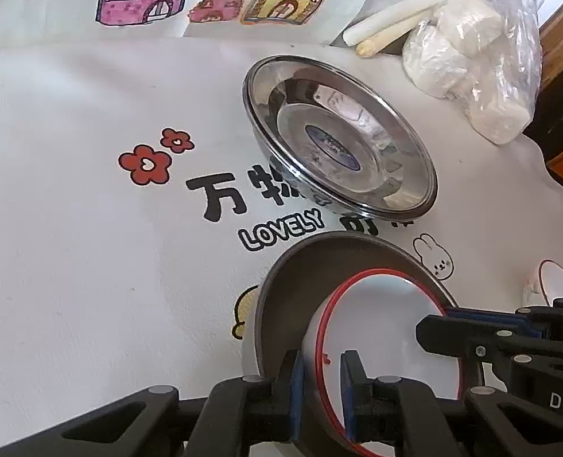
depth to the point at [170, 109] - 28.1 cm
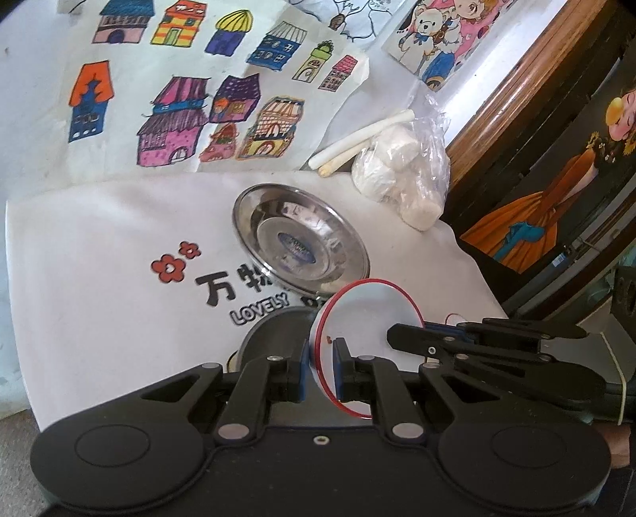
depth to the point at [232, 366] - 22.0 cm
